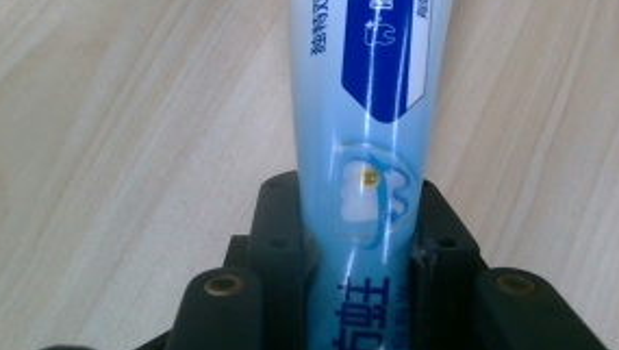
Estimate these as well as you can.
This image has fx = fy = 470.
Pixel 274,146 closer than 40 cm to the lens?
Yes

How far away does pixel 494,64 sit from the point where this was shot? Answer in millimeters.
Approximately 185 mm

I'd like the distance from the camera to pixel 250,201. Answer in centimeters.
Approximately 17 cm

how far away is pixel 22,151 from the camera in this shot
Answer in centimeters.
Approximately 16 cm

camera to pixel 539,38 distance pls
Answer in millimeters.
Approximately 189 mm

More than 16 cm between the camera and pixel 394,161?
No

